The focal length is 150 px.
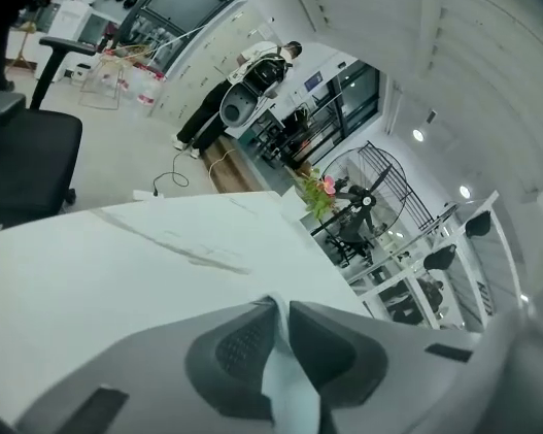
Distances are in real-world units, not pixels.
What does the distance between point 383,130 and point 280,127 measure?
603.3cm

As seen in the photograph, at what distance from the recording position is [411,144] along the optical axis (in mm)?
4892

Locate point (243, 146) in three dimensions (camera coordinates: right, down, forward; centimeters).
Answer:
(-49.2, -123.2, 261.3)

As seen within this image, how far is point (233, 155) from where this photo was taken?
85.00 inches

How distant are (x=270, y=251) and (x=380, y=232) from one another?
1.306 metres

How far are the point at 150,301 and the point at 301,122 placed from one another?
381.8 centimetres

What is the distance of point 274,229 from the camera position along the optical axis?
317 millimetres

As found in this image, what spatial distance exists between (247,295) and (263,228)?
0.463 feet

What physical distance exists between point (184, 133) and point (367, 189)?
204.1 centimetres

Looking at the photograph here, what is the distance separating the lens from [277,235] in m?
0.309

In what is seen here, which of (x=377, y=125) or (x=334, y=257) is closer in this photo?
(x=334, y=257)

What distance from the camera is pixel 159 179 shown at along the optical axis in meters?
1.133

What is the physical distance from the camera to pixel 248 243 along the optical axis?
0.730ft

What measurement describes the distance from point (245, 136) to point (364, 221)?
7.837 feet

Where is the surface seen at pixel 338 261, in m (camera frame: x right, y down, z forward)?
(1.105, 0.729, 2.369)

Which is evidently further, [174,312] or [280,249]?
[280,249]

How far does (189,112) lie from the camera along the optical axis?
5.985ft

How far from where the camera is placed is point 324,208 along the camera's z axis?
38.3 cm

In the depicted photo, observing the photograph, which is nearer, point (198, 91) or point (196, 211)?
point (196, 211)

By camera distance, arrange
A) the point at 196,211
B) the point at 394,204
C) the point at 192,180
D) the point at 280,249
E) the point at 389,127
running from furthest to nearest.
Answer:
1. the point at 389,127
2. the point at 192,180
3. the point at 394,204
4. the point at 280,249
5. the point at 196,211

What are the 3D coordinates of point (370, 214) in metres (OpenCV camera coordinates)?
(0.804, -0.025, 1.131)

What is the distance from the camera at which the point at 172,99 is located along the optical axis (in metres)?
1.545

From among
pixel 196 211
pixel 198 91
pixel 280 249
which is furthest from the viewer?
pixel 198 91
